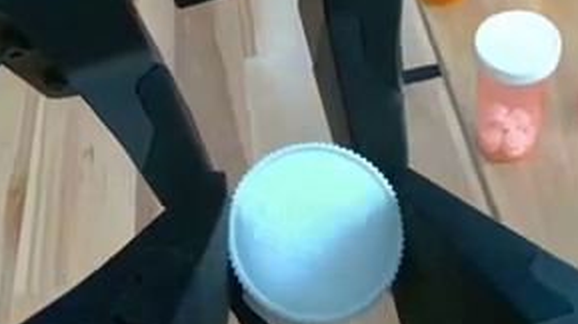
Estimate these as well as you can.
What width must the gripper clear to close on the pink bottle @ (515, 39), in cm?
About 2 cm

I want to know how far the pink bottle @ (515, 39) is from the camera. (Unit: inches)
About 8 in

